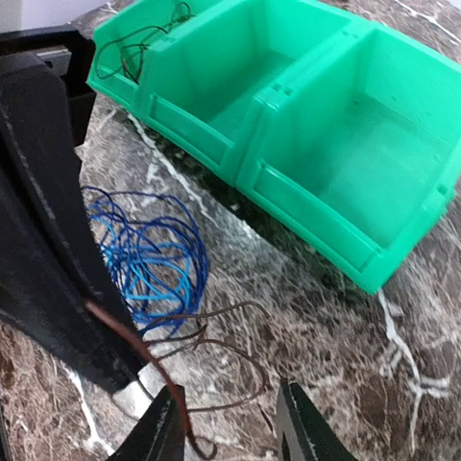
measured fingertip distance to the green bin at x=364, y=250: 0.127 meters
